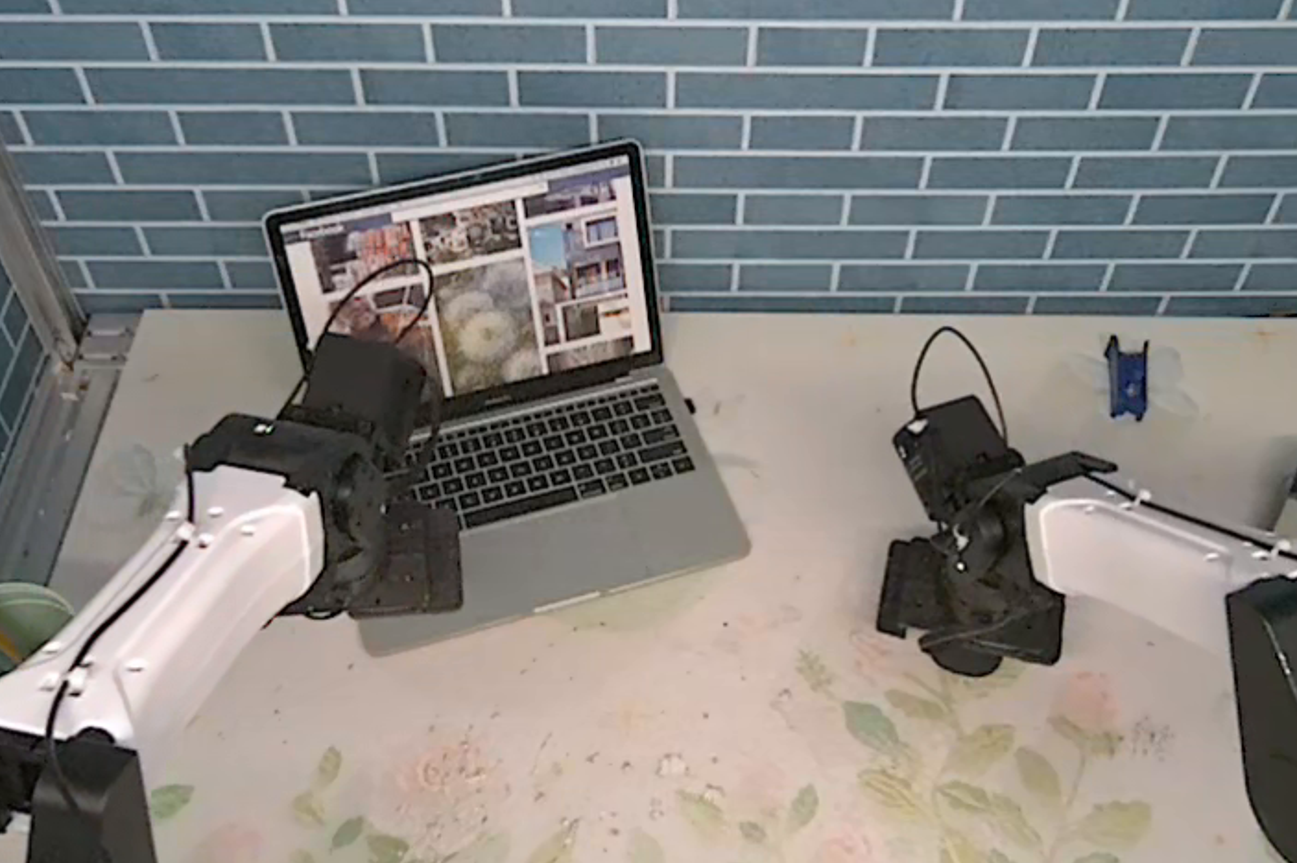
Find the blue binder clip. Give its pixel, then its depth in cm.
(1130, 371), 117.4 cm
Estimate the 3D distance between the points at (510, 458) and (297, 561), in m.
0.500
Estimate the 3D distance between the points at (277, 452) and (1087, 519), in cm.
41.3
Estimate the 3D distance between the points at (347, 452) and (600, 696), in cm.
39.4
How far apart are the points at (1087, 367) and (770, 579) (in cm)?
37.4
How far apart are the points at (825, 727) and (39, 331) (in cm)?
79.5
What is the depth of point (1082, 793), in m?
0.949
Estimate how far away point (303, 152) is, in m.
1.124
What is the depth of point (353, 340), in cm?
73.6
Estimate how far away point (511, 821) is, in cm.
92.9
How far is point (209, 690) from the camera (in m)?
0.569
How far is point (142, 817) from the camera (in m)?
0.480
